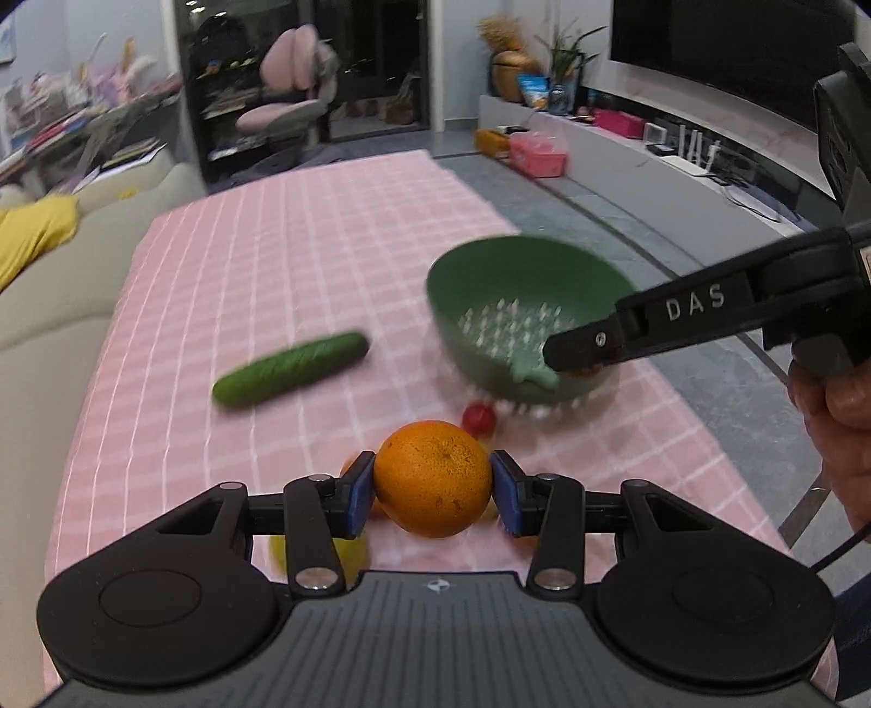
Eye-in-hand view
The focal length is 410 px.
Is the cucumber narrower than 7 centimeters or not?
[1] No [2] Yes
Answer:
2
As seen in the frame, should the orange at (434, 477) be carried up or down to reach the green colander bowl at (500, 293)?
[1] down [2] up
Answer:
2
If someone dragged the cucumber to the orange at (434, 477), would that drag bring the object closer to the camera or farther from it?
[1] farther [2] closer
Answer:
2
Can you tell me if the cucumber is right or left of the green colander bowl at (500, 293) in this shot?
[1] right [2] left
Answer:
2
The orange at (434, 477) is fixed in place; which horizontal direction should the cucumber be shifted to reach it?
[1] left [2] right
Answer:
2
